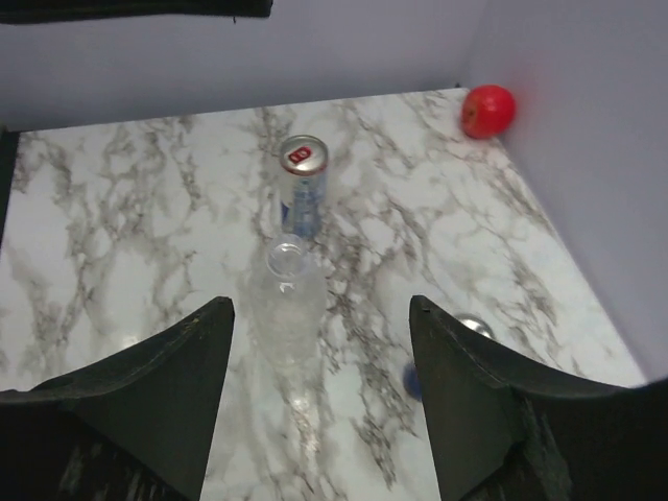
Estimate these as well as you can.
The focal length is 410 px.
Query: Where along the depth axis is pixel 114,462, counting from the camera? No need to be exact. Say it as you would aloud.
Result: three inches
Query: Distance of pixel 268,61 from the lens? No need to be exact. Say it as you would aloud.
Result: twenty-five inches
Query: How far away does pixel 269,235 sit from the point where this was shot? No need to be exact. Say it as you would aloud.
Result: twenty-one inches
Query: Compare the depth of pixel 637,140 and pixel 450,420; which is closer to the camera?
Result: pixel 450,420
Query: What's the spatial distance between pixel 269,235 and pixel 114,462? No need to be exact. Say it as you would aloud.
Result: eighteen inches
Query: Distance from camera to pixel 275,452: does it exceed 30 inches? (yes/no)
Result: no
